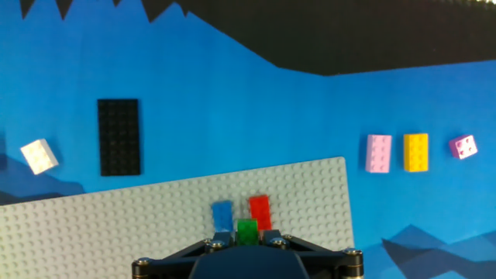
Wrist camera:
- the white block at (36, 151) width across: 2.1 cm
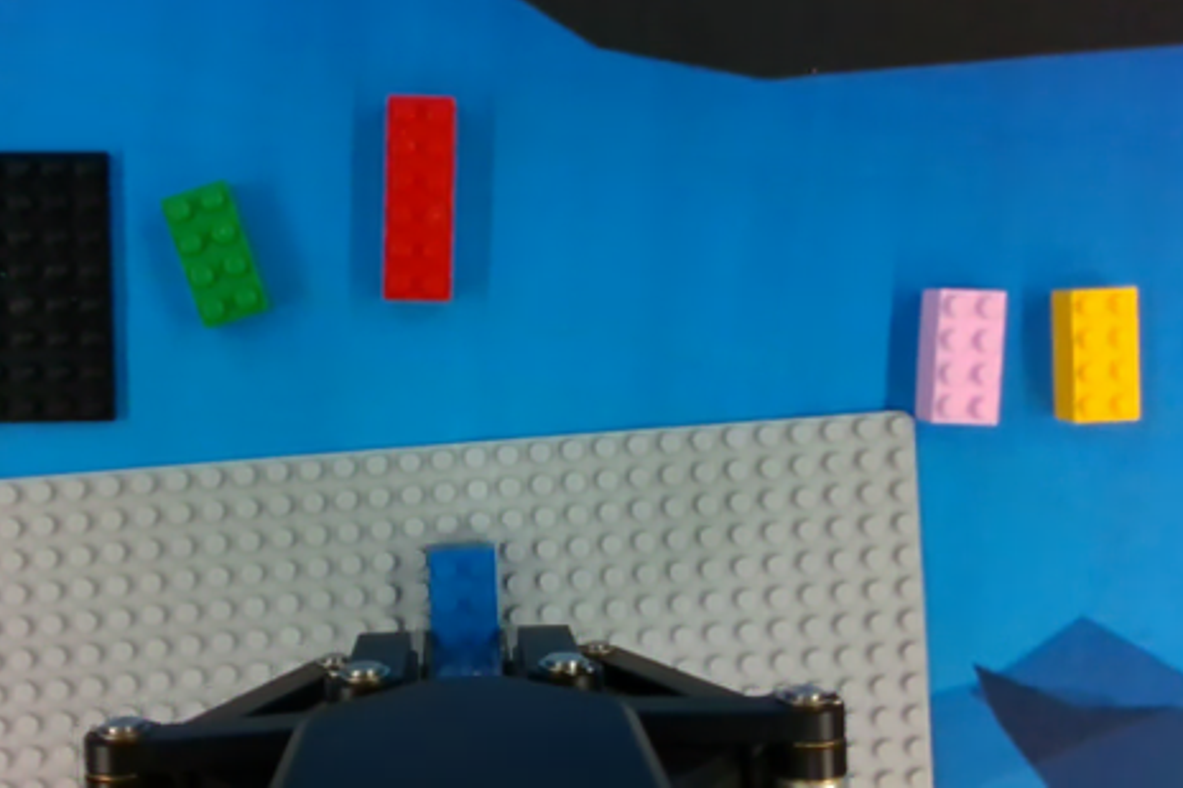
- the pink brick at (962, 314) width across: 1.9 cm
